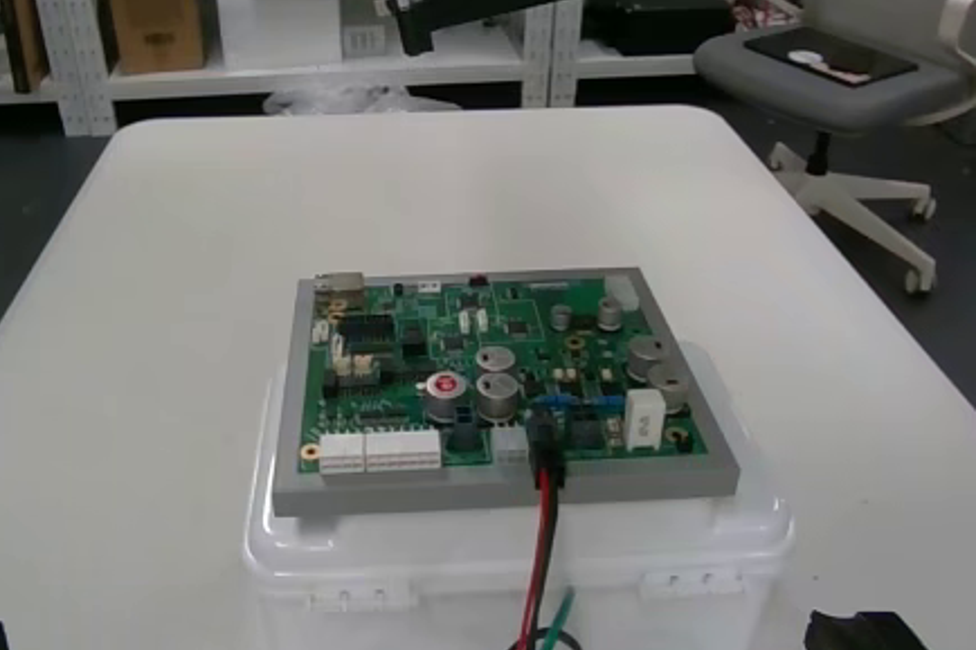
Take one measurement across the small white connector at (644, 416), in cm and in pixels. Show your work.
Physical size ≈ 2.5 cm
Edge pixels: (644, 390), (644, 448)
Size in the image = 448 - 390 = 58 px
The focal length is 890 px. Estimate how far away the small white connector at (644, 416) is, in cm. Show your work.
Depth = focal length * physical size / size in the image = 890 * 2.5 / 58 = 38.4 cm
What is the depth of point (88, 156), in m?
2.52
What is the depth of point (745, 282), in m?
0.78
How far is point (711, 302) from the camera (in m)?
0.75
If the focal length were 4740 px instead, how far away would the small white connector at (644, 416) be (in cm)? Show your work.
Depth = focal length * physical size / size in the image = 4740 * 2.5 / 58 = 204.3 cm
